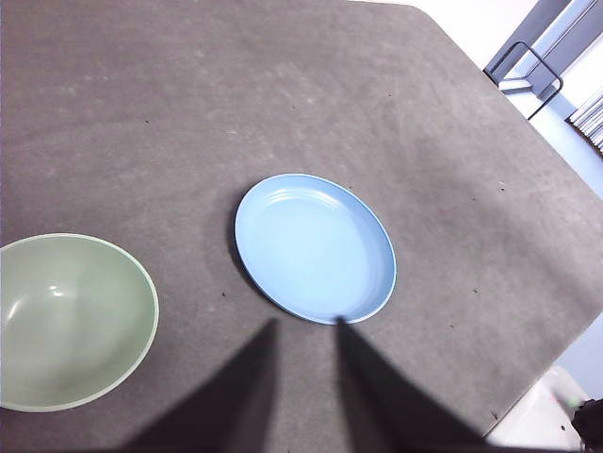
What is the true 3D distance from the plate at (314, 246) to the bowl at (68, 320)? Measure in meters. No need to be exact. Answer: approx. 0.26 m
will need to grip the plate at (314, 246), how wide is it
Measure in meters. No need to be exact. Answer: approx. 0.20 m
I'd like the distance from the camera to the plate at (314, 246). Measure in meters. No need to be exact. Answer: approx. 0.51 m
